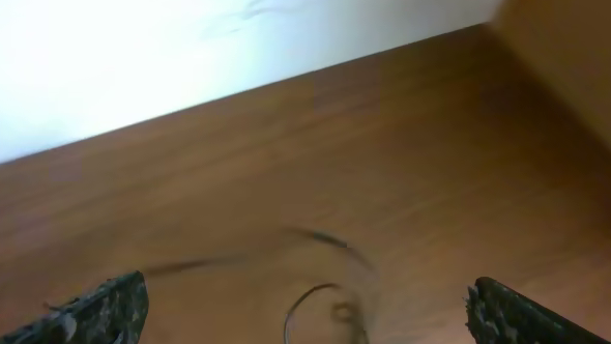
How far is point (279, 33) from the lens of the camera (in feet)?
1.570

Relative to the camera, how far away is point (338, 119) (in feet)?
1.700

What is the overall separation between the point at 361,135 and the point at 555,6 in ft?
1.208

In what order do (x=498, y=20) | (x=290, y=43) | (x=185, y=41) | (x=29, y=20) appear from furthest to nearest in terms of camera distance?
(x=498, y=20) > (x=290, y=43) > (x=185, y=41) > (x=29, y=20)

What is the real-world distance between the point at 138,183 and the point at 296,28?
0.312 m

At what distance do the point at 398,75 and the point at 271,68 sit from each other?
0.213 metres

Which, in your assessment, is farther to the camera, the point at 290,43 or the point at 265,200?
the point at 290,43

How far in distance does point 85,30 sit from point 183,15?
0.354ft

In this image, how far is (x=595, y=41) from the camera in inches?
18.60

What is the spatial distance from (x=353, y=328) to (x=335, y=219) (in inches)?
5.18

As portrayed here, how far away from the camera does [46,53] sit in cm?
37.9

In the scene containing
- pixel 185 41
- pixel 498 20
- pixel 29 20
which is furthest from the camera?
pixel 498 20

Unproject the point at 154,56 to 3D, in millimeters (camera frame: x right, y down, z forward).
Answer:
(-195, -149, 434)

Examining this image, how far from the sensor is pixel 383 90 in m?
0.548

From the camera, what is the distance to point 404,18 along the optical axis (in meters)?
0.547

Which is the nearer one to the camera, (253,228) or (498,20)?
(253,228)

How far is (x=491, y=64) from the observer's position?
1.905 feet

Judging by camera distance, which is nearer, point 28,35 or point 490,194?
point 28,35

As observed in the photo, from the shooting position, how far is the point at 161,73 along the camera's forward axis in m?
0.459

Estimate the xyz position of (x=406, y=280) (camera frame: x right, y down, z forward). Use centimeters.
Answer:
(12.2, 13.0, 40.3)

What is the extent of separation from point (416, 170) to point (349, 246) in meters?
0.150

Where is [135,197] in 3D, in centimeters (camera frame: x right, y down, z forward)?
(-22.8, 3.4, 45.2)

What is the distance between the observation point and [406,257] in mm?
416
